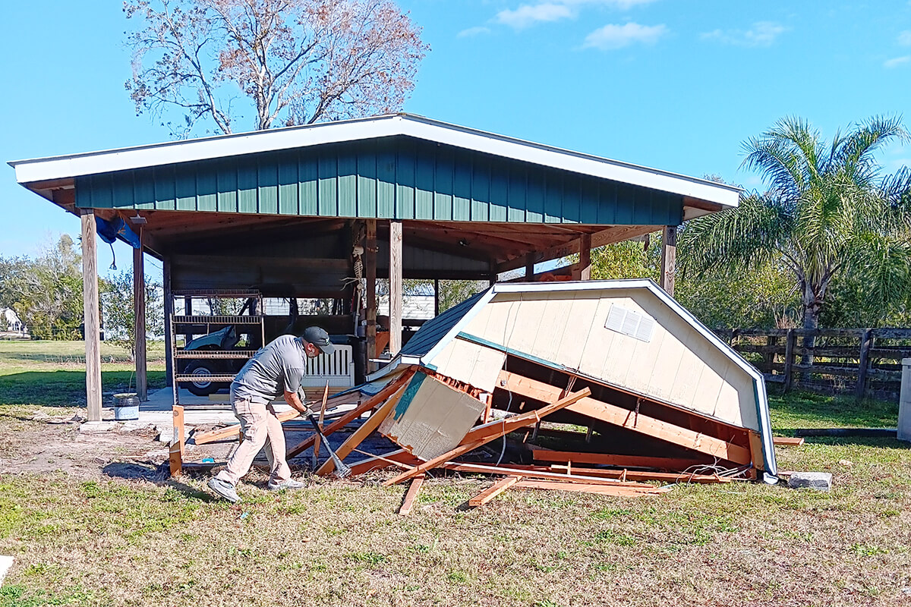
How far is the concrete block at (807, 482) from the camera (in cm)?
599.6
